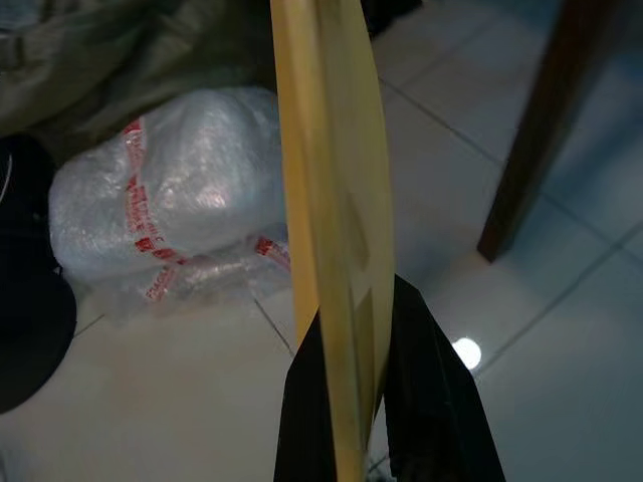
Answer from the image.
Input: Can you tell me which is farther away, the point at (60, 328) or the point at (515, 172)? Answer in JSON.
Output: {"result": "point at (60, 328)"}
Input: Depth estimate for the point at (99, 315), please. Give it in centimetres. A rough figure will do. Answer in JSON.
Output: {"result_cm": 89}
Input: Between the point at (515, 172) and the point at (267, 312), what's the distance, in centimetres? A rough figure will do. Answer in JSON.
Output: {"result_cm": 50}
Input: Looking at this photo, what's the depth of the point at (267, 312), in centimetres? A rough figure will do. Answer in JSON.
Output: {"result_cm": 79}
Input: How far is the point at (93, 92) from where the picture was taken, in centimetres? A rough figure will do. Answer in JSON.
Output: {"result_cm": 65}
